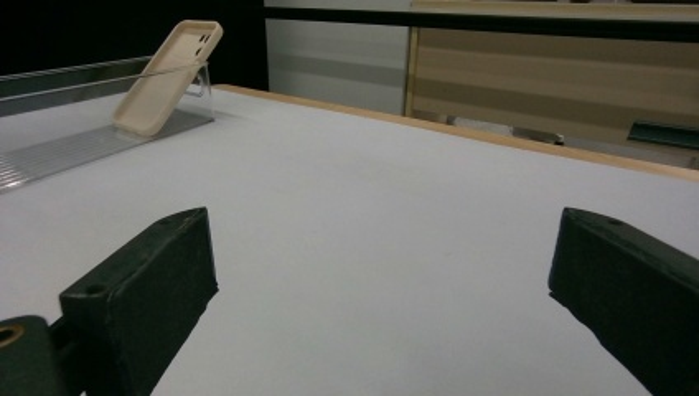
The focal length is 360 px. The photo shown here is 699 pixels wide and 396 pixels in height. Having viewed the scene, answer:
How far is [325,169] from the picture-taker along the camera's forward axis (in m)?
0.347

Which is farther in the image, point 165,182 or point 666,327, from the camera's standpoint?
point 165,182

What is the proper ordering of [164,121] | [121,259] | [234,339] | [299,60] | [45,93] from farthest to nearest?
[299,60], [164,121], [45,93], [234,339], [121,259]

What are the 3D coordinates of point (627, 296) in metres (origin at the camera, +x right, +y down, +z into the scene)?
(0.060, 0.021, 0.076)

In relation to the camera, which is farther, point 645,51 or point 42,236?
point 645,51

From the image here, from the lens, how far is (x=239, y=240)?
24.9 cm

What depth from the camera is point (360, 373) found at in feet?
0.530

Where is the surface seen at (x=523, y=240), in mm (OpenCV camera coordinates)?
(122, 30, 249)

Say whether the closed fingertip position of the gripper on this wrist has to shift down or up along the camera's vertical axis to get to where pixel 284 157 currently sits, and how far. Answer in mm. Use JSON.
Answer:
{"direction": "up", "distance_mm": 48}

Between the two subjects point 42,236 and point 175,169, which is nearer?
point 42,236

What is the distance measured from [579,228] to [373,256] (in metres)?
0.154

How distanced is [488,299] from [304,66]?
1.695 metres

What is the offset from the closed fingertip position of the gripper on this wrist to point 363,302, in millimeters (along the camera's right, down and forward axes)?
(-1, 52, 87)

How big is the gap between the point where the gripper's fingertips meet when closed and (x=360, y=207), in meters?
0.175

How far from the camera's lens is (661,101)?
3.639 ft

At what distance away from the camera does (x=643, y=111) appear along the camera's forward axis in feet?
3.758

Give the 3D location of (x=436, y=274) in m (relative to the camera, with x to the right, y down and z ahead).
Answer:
(0.053, 0.047, 0.219)

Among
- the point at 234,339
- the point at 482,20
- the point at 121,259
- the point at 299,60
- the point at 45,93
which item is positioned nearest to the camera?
the point at 121,259

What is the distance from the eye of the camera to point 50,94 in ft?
1.067

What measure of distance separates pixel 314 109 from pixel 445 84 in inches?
42.45

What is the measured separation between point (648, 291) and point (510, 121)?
1.462 metres

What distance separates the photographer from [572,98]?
123.7cm

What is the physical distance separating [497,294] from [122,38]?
1116 mm

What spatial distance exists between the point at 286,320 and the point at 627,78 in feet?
4.555

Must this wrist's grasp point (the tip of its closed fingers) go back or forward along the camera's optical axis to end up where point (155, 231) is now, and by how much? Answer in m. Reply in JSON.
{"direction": "back", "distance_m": 0.038}

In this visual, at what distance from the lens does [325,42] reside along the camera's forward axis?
1.607 meters

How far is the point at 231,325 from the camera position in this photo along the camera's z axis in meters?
0.185
